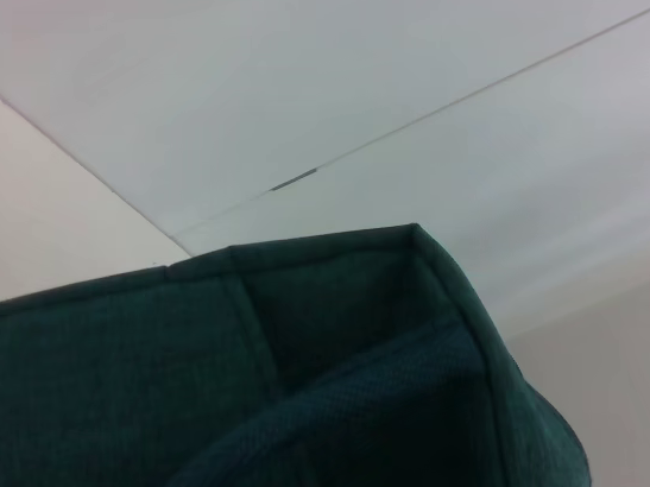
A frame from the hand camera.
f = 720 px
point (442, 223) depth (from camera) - 81 cm.
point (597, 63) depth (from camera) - 61 cm.
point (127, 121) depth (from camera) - 48 cm.
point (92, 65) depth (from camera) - 43 cm.
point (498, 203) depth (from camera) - 81 cm.
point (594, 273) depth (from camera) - 123 cm.
